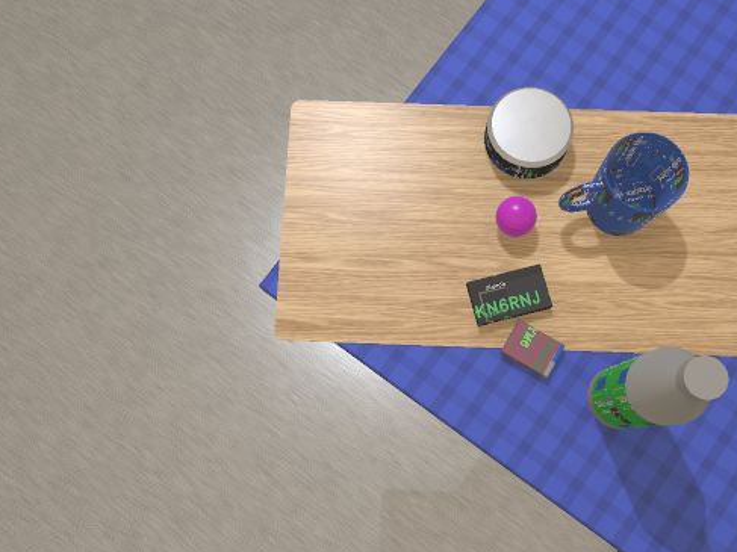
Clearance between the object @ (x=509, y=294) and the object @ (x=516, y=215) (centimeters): 3.0
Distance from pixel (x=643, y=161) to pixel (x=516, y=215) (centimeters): 13.8
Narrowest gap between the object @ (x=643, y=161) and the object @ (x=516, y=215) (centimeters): 2.1
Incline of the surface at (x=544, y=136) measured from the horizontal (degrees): 0
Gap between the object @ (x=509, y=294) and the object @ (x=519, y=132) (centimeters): 9.1
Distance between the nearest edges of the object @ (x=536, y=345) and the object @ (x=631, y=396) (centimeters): 3.9
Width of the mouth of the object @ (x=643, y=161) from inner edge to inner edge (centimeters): 7.3
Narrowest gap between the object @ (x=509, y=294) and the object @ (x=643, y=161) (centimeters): 5.5
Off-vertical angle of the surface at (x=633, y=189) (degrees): 90
